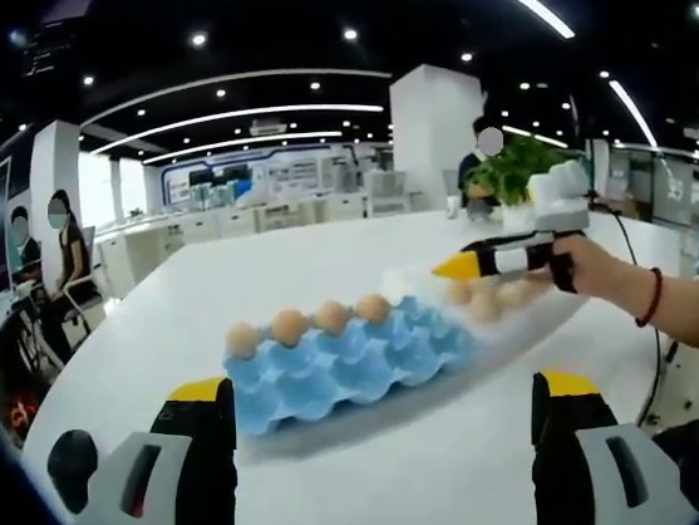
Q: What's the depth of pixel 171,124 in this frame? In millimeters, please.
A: Approximately 3964 mm.
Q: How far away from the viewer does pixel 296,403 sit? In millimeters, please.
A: Approximately 187 mm.
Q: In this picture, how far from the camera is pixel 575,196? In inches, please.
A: Approximately 8 in.
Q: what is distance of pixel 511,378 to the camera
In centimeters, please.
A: Approximately 20 cm.
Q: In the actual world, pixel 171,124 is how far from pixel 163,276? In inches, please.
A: Approximately 211 in.
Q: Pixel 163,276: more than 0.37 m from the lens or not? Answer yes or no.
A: Yes.
